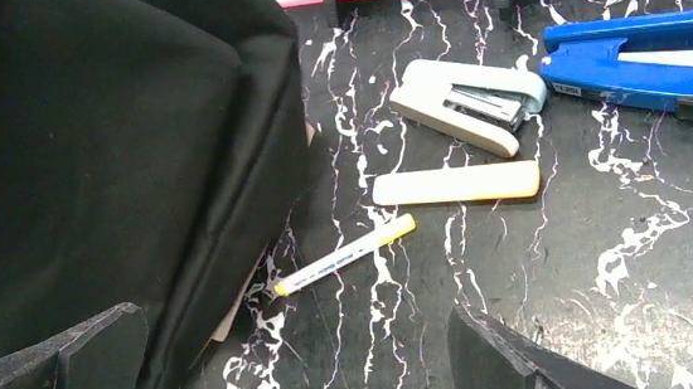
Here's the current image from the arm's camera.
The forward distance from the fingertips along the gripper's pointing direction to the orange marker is 0.196 metres.
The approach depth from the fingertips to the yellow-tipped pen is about 0.184 metres.
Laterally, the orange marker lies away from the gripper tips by 0.103 metres right.
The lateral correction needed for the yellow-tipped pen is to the right.
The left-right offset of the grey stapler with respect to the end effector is 0.116 metres right.
